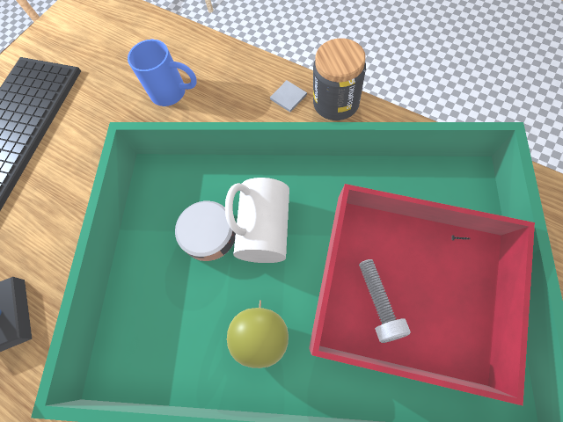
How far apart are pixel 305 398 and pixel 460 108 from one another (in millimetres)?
1523

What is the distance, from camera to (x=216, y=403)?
1.564ft

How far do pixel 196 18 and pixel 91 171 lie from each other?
162.1 cm

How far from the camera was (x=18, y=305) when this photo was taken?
0.526 meters

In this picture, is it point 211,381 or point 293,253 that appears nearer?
point 211,381

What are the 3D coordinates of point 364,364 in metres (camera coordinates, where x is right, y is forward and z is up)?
(0.092, 0.409, -0.170)

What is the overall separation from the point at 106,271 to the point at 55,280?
0.086 meters

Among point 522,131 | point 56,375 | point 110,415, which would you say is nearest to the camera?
point 110,415

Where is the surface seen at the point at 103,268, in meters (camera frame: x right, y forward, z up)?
(-0.258, 0.536, -0.083)

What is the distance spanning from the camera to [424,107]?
1.625 m

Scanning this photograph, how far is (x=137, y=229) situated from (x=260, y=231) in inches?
8.56

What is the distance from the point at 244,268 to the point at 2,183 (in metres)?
0.437

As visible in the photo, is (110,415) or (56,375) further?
(56,375)

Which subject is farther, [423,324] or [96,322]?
[96,322]

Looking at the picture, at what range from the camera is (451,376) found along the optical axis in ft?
1.508

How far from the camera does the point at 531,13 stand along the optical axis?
1773 mm

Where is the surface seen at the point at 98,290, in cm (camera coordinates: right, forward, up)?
(-25.9, 52.4, -11.3)

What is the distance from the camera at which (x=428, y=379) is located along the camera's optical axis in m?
0.404

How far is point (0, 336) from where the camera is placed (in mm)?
506

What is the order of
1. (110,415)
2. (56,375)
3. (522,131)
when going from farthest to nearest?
(522,131) > (56,375) > (110,415)

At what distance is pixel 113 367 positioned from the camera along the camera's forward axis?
50.3 cm

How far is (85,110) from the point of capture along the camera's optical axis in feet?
2.218

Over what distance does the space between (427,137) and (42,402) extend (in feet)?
1.953
